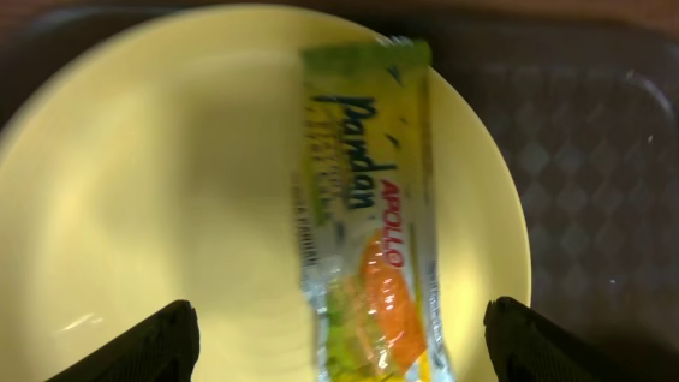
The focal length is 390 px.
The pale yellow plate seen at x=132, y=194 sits 0.139 m from the camera.
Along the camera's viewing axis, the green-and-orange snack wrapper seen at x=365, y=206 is 0.132 m out.
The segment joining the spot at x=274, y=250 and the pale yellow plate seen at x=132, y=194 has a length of 0.055 m.
